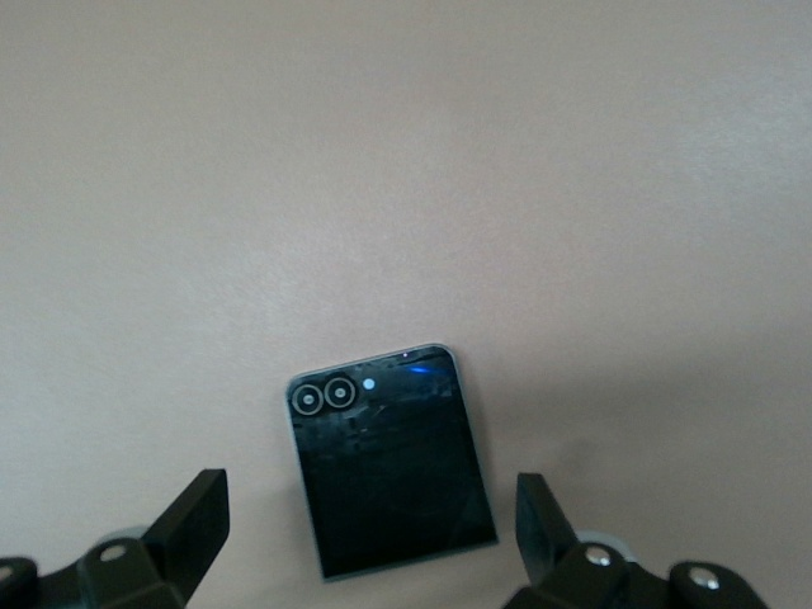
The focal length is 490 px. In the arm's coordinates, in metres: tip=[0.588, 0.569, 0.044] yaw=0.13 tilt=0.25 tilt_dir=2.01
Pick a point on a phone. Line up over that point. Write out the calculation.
Phone: at (382, 430)
Going straight down, the gripper lands at: (390, 460)
Gap right in the image ~ -0.003 m
Gap up in the image ~ 0.013 m
Image right, in the arm's axes = (cos(yaw), sin(yaw)) = (cos(0.13), sin(0.13)) = (0.992, 0.130)
Image up, in the arm's axes = (-sin(yaw), cos(yaw)) = (-0.130, 0.992)
Move = gap right * image right + gap up * image up = -0.003 * (0.992, 0.130) + 0.013 * (-0.130, 0.992) = (-0.005, 0.013) m
New position = tip + move = (0.588, 0.569) + (-0.005, 0.013) = (0.583, 0.582) m
Distance to move = sqrt((-0.005)**2 + 0.013**2) = 0.014 m
Lined up before the move (within 0.02 m)? 0.014 < 0.02, so yes
